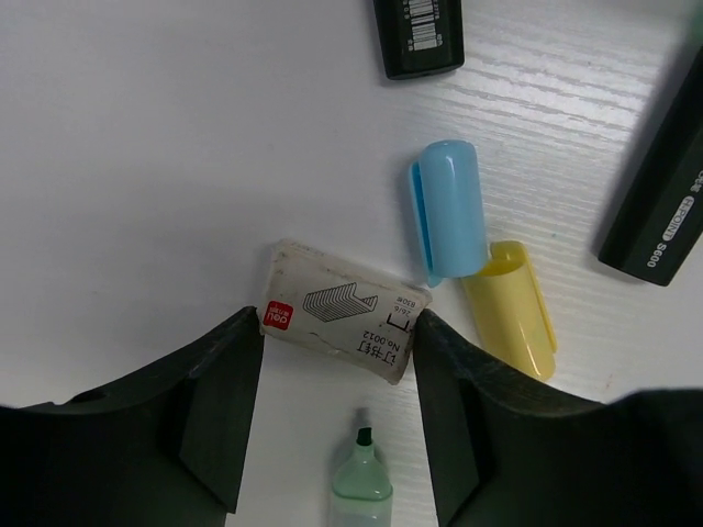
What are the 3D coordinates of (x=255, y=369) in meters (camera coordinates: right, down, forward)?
(-0.032, 0.032, 0.136)

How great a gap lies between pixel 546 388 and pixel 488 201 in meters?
0.079

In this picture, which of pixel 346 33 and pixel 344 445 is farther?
pixel 344 445

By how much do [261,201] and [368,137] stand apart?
42 mm

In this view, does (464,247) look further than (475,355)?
Yes

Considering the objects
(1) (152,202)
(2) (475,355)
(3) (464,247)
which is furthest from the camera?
(1) (152,202)

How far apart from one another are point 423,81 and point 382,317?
0.076 metres

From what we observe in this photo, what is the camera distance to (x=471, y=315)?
151mm

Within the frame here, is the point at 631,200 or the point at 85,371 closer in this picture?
the point at 631,200

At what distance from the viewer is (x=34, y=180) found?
0.487ft

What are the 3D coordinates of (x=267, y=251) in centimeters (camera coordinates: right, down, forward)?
(-3.0, -0.6, 15.0)

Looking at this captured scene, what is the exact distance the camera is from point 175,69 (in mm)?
139

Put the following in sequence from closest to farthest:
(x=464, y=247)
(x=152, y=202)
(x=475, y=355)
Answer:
(x=475, y=355) < (x=464, y=247) < (x=152, y=202)

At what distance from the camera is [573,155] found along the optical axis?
0.139 metres

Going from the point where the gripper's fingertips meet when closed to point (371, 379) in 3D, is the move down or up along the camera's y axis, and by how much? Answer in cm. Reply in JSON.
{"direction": "down", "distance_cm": 2.4}

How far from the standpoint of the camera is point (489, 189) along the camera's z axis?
142 mm

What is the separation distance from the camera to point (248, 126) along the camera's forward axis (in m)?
0.142

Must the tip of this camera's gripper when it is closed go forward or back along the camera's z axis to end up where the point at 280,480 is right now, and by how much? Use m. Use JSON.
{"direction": "forward", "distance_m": 0.020}

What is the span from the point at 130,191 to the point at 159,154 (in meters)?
0.017

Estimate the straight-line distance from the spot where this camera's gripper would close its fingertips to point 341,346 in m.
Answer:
0.014

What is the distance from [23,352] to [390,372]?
14.0 centimetres

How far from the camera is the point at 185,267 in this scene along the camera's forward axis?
153 mm

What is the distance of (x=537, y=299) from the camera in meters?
0.134

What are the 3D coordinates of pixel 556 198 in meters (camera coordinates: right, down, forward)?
(0.067, -0.024, 0.142)

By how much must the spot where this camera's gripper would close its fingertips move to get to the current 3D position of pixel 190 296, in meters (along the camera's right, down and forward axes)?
(-0.053, -0.006, 0.005)

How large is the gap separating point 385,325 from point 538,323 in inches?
1.88

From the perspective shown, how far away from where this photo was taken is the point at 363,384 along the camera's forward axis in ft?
0.521
